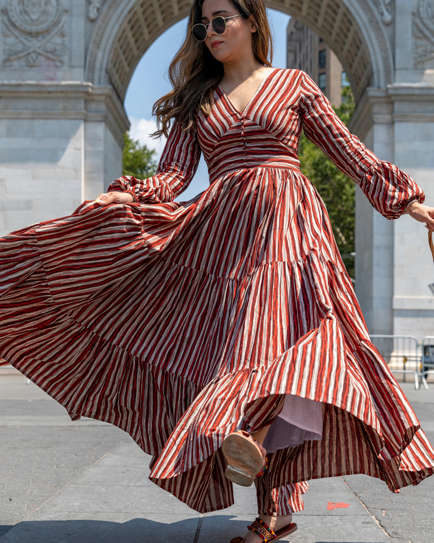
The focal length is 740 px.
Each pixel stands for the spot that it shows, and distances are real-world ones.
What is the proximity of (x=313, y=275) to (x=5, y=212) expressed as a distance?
1738 cm

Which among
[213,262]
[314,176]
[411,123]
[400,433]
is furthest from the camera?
[314,176]

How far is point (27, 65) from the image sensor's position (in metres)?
19.0

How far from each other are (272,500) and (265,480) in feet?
0.43

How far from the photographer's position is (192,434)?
240 cm

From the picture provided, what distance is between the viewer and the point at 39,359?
324cm

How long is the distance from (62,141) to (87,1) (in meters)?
3.74

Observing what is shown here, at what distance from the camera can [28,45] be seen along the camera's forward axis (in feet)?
62.5

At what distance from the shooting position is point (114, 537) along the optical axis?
3.29 m

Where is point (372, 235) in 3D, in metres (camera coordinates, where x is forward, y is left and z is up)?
(19.08, -4.01, 0.92)

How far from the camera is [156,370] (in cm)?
309

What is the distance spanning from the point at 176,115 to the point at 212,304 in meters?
0.99

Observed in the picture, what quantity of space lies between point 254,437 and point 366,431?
39cm

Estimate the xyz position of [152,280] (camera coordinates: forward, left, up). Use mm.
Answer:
(3158, 276, -38)

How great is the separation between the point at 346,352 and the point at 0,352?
5.06 feet

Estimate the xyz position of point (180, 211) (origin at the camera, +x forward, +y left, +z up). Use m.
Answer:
(3.16, 0.15, 0.26)

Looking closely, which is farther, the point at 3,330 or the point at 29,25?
the point at 29,25

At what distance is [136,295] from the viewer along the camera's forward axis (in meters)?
3.17

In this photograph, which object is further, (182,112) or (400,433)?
(182,112)

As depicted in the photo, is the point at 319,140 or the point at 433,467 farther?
the point at 319,140

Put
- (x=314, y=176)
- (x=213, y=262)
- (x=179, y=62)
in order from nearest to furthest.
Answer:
(x=213, y=262) → (x=179, y=62) → (x=314, y=176)

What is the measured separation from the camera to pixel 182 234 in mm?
3109

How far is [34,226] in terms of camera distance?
3088mm
